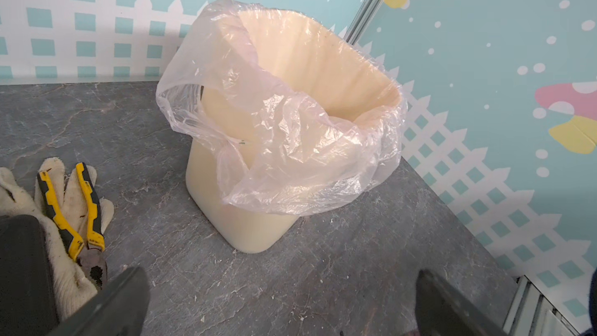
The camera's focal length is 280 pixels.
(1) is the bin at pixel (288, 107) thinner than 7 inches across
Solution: No.
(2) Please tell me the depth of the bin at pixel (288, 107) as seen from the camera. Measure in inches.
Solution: Roughly 8.3 inches.
